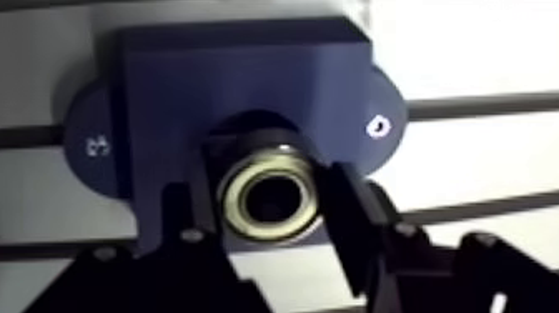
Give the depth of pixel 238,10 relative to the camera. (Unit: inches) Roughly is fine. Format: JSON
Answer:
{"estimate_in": 8}
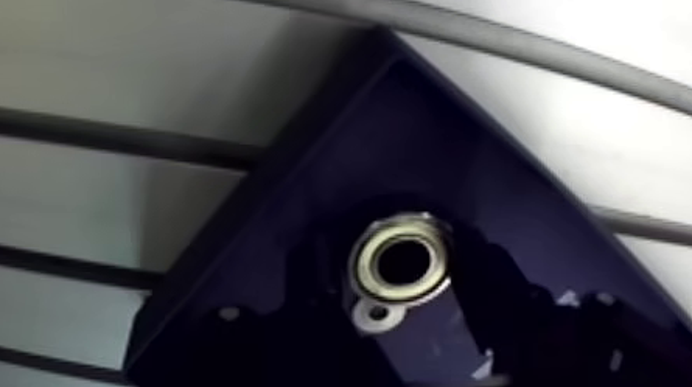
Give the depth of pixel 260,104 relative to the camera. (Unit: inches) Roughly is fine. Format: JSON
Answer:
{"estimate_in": 6}
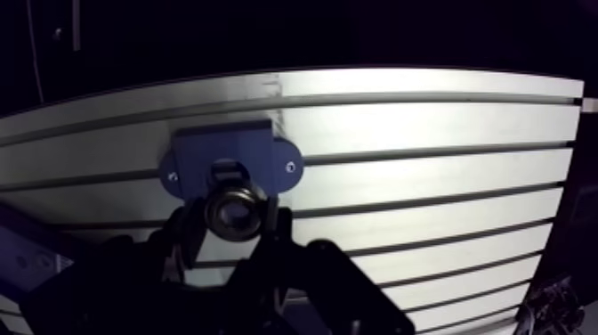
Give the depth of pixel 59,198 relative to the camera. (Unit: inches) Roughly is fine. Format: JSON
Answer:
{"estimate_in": 11}
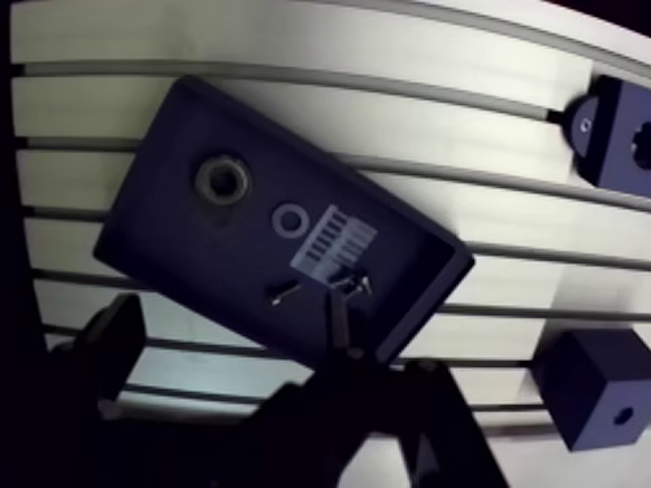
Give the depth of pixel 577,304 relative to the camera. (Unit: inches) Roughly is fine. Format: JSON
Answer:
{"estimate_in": 14}
